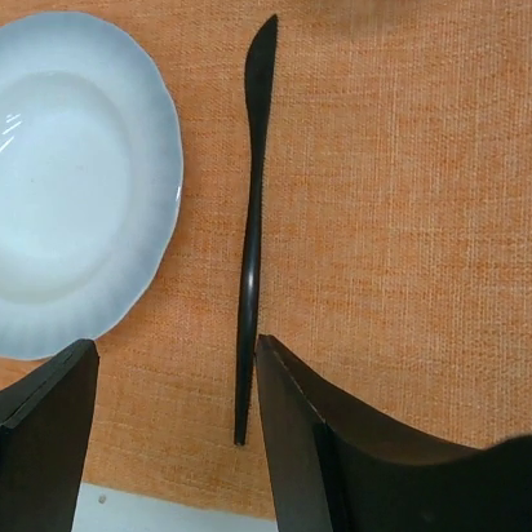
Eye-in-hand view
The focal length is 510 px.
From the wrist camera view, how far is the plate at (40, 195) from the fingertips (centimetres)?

18.1 cm

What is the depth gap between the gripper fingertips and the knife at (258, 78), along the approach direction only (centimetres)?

16.1 cm

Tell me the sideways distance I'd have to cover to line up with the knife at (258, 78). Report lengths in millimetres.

right by 39 mm

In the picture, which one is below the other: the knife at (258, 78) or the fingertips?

the fingertips

